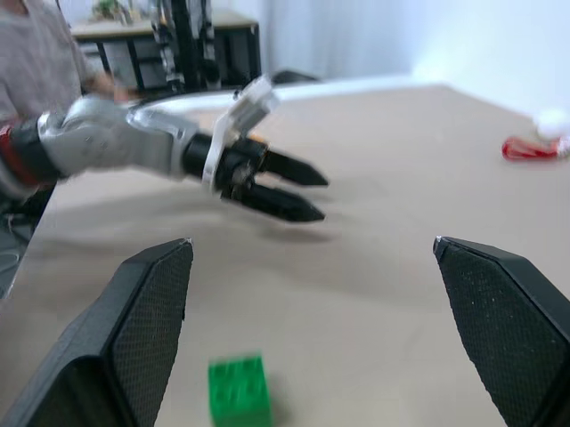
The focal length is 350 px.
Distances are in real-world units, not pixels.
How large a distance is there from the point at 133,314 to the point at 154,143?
0.955 ft

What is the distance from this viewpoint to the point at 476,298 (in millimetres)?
82

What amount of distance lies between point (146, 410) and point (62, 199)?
0.428m

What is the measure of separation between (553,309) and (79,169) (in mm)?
357

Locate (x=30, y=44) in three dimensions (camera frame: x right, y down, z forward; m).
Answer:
(-0.659, -0.448, 0.919)

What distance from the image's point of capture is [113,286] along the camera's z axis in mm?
68

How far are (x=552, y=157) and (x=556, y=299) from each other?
1.763 feet

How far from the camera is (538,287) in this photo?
0.223 ft

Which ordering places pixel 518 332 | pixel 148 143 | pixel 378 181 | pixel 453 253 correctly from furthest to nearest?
pixel 378 181 → pixel 148 143 → pixel 453 253 → pixel 518 332

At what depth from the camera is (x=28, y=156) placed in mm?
306

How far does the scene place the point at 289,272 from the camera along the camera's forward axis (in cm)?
30.4

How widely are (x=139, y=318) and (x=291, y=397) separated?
0.176 m

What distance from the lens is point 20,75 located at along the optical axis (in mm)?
911

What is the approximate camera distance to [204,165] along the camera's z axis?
32.7cm

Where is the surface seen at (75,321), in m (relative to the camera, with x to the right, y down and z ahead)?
(-0.036, 0.019, 0.061)

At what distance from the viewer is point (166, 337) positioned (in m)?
0.080

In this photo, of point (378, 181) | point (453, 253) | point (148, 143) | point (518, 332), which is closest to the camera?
point (518, 332)

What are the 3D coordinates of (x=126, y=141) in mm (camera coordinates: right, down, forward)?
(-142, -66, 322)

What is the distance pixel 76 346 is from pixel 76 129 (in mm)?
302

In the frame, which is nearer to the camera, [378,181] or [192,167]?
[192,167]

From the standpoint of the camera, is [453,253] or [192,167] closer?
[453,253]

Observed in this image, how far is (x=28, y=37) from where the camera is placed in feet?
3.005
